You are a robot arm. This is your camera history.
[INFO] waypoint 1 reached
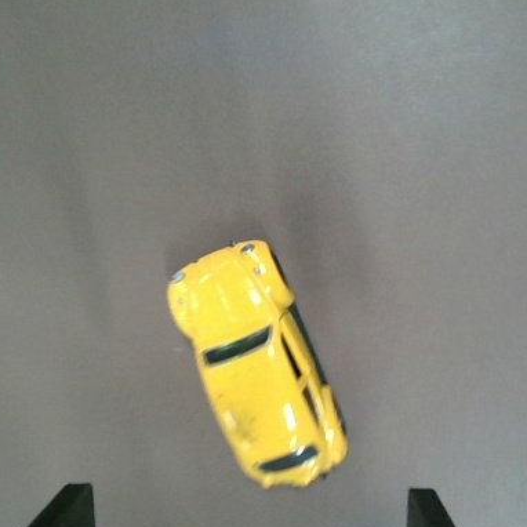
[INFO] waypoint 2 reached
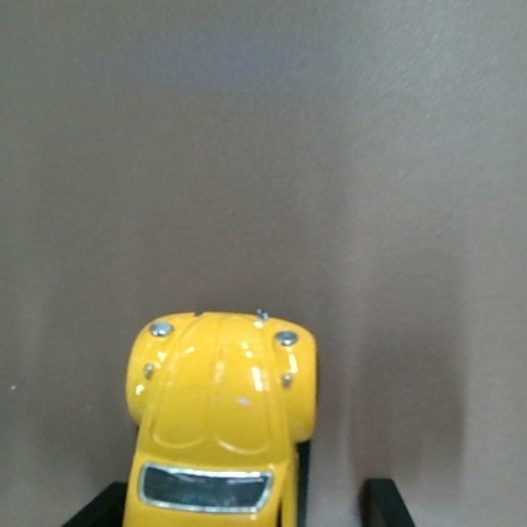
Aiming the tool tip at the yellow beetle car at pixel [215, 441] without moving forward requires 5 millimetres to the left and 36 millimetres up.
